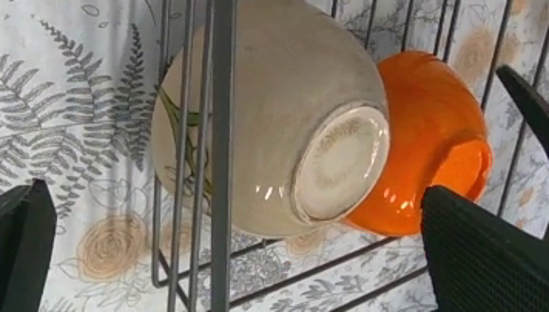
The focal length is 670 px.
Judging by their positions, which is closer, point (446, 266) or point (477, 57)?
point (446, 266)

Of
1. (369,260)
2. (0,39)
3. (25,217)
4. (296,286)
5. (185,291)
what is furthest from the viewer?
(369,260)

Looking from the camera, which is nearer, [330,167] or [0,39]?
[0,39]

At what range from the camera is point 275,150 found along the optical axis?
267 millimetres

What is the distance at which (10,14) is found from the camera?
0.259m

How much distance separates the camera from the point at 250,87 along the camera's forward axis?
0.266m

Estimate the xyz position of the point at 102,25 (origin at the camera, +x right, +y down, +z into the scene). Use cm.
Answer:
(-7.6, -5.8, 28.7)

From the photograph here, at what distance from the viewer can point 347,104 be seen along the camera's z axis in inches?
10.84

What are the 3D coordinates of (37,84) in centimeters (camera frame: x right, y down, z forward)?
(-10.2, -3.1, 28.0)

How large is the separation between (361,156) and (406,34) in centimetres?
14.9

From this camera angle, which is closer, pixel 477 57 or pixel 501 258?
pixel 501 258

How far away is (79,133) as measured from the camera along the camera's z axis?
304 millimetres

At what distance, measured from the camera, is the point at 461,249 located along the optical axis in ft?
0.405

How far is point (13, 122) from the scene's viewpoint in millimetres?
281

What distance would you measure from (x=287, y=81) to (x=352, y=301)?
11.59 inches

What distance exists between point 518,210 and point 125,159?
444 mm

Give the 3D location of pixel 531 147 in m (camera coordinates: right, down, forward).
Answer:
(0.229, -0.008, 0.605)

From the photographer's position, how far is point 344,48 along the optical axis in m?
0.281

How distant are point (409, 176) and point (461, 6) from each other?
0.153m

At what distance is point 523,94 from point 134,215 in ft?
0.647

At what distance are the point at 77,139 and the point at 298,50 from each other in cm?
11.3

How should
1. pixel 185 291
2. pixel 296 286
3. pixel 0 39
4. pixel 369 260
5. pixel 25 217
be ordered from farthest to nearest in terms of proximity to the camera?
pixel 369 260 → pixel 296 286 → pixel 185 291 → pixel 0 39 → pixel 25 217

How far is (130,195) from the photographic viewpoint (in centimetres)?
33.9
